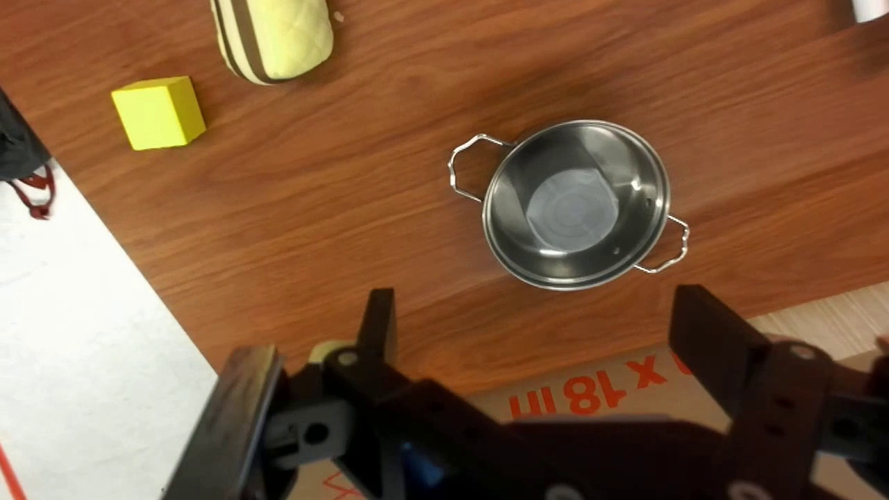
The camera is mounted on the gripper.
> Which way does the block @ (155, 103) travel if it's shoved outward, away from the photo's middle, right or left?
A: left
B: right
A
> From a fixed spot the same distance from both, which of the block @ (155, 103) or the pot @ (575, 202) would need more zoom to fill the frame?
A: the block
B: the pot
A
